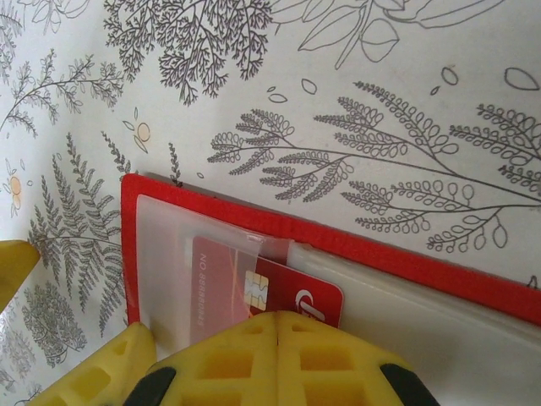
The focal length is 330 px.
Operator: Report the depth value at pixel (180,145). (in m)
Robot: 0.120m.
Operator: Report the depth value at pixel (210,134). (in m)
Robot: 0.111m.
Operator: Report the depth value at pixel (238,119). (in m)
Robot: 0.105m.
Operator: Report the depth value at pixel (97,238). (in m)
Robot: 0.157m.
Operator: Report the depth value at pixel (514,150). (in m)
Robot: 0.069m.
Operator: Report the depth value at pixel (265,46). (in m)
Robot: 0.096m.
